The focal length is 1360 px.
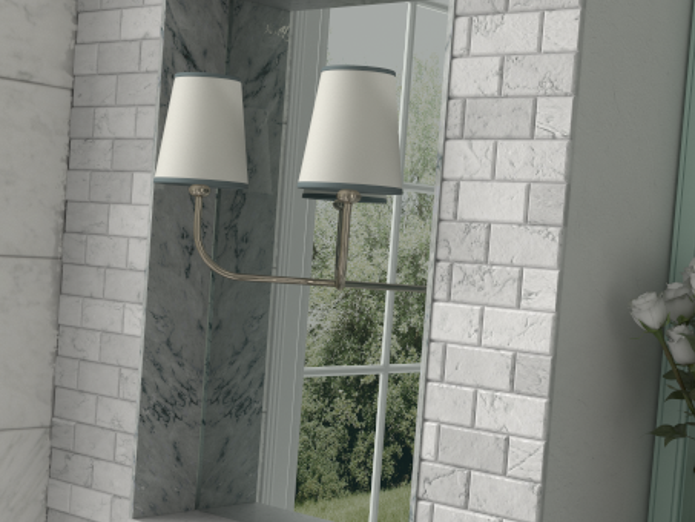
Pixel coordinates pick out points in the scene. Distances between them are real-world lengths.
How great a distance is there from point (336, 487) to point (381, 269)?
17.1 inches

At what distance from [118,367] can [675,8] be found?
1.27m

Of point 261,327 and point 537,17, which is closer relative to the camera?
point 537,17

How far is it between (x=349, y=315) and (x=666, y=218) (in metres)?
0.62

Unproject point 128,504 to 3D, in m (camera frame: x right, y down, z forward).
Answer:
(-0.45, 0.50, 2.74)

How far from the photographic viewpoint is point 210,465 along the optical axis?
2.85m

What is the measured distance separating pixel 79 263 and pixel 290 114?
1.83 feet

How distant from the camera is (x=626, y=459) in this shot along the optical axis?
2.36 m

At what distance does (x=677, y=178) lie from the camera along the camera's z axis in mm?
2426

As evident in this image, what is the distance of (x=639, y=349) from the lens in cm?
236

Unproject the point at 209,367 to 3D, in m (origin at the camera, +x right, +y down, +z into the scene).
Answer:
(-0.29, 0.23, 2.86)

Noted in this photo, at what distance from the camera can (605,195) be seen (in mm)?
2235

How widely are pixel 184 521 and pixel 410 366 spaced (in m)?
0.60

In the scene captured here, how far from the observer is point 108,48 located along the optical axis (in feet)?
9.26

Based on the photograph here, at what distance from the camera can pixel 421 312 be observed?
2524 millimetres

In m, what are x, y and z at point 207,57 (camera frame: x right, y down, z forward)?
(-0.29, -0.42, 2.81)

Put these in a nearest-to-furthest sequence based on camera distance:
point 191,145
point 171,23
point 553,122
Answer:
point 553,122 → point 191,145 → point 171,23

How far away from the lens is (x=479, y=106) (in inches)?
88.3

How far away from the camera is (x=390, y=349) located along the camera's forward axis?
2.57m

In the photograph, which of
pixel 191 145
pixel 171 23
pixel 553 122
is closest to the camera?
pixel 553 122

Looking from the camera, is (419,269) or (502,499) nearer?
(502,499)

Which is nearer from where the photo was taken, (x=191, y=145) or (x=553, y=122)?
(x=553, y=122)

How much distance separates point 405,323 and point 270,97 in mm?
571
